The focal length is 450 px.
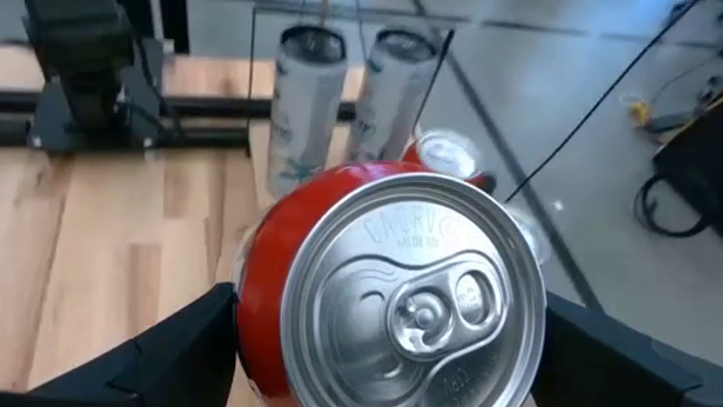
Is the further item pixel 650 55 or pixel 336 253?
pixel 650 55

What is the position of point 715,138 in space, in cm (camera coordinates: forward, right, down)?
(199.0, 151.7, -27.5)

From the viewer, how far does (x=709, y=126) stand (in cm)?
199.7

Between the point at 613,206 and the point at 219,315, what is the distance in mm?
2270

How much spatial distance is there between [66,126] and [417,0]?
2.831 meters

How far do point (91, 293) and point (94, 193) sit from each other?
0.386ft

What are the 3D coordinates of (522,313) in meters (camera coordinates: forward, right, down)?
(0.089, 0.032, 0.022)

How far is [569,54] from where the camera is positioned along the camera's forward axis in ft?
9.644

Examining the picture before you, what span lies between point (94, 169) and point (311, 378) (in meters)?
0.485

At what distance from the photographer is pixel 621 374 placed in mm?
69

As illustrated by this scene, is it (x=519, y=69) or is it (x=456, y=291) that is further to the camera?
(x=519, y=69)

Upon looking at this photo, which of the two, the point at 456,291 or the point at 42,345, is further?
the point at 42,345

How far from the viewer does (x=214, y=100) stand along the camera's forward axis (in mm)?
554

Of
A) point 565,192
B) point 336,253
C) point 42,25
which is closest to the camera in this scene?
point 336,253

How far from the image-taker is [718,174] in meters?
2.017

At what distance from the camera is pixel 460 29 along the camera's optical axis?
281.2 cm

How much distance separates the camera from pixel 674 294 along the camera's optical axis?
1771 millimetres

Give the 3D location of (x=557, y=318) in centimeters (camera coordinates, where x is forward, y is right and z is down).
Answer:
(8.6, 3.7, 2.2)

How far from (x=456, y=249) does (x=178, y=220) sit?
419mm

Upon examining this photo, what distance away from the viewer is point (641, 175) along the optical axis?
224.5 centimetres

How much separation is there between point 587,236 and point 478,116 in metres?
0.765

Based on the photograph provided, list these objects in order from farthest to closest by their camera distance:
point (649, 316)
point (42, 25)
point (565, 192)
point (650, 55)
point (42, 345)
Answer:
1. point (650, 55)
2. point (565, 192)
3. point (649, 316)
4. point (42, 25)
5. point (42, 345)

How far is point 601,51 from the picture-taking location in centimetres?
307.0
